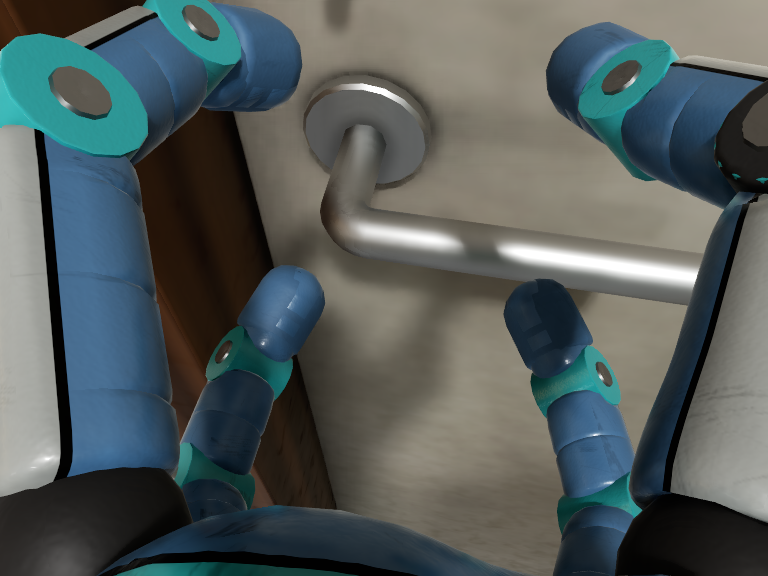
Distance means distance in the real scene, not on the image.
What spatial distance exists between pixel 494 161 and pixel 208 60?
7.53 inches

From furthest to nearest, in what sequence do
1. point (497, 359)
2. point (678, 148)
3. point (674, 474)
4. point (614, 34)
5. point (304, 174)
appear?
1. point (497, 359)
2. point (304, 174)
3. point (614, 34)
4. point (678, 148)
5. point (674, 474)

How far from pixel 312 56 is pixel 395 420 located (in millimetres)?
329

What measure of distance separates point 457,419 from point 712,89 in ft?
1.395

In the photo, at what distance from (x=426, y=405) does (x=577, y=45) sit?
1.283 feet

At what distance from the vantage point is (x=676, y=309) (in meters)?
0.317

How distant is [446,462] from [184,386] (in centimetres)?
31.0

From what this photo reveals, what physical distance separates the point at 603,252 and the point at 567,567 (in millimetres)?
129

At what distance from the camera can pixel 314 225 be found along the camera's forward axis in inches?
12.51

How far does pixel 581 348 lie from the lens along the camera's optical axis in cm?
13.2

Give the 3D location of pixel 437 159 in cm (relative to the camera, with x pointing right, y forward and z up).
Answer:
(2.2, 26.5, 5.4)

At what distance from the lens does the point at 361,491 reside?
2.218ft

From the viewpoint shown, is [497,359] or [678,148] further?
[497,359]

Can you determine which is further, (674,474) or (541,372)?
(541,372)

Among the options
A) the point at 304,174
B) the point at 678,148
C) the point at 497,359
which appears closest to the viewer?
the point at 678,148

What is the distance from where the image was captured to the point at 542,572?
2.675 ft

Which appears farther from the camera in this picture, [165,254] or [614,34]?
[165,254]

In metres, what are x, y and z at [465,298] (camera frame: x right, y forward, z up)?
(0.044, 0.345, -0.006)

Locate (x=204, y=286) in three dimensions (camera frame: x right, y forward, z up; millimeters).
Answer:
(-77, 273, 1)

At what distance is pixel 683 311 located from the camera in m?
0.317

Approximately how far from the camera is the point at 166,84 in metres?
0.075

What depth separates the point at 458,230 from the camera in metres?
0.215

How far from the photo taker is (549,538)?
685 millimetres
